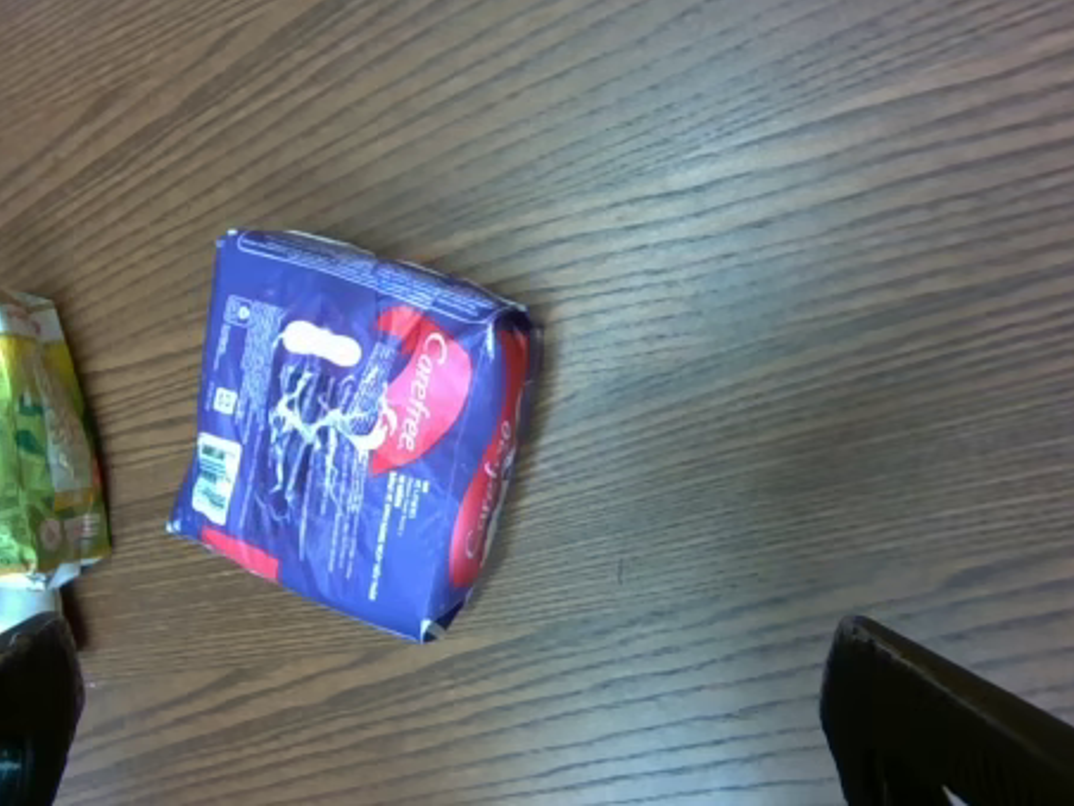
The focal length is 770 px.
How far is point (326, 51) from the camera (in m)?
0.327
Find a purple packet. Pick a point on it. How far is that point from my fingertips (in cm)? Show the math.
Where the fingertips would meet: at (445, 658), depth ~ 9.5 cm
Purple packet: at (371, 357), depth ~ 26.5 cm
Forward = object depth - fingertip depth = 26.5 - 9.5 = 17.0 cm
Right of the fingertips ~ -2.6 cm
Down from the fingertips ~ -4.1 cm
Straight-line distance = sqrt(forward**2 + right**2 + down**2) = sqrt(17.0**2 + (-2.6)**2 + (-4.1)**2) = 17.7 cm
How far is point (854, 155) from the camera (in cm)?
26.5
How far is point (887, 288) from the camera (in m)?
0.265
